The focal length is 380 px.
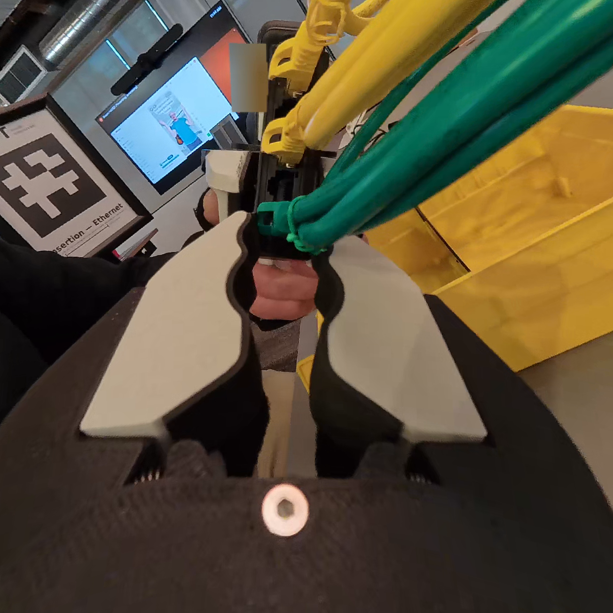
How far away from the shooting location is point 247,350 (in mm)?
78

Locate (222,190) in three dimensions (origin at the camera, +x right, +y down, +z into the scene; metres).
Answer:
(-0.039, -0.055, 0.165)

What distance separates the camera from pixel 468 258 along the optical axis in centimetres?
41.5

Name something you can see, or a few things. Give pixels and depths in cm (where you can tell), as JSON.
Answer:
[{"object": "switch", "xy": [290, 185], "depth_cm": 14.4}, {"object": "yellow bin", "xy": [565, 239], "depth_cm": 22.6}, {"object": "green cord", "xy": [517, 73]}]

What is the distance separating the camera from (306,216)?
0.088 metres

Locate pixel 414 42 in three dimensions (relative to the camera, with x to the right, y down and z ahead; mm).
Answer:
(16, -41, 54)

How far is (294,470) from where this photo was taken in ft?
1.169

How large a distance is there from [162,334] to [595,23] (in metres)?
0.082

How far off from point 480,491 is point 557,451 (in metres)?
0.016

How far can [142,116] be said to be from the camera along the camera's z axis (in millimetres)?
3360

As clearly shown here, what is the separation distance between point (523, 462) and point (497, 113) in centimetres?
5.3

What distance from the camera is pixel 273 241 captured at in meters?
0.155

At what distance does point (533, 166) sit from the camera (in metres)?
0.389

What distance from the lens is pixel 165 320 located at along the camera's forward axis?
0.082 m
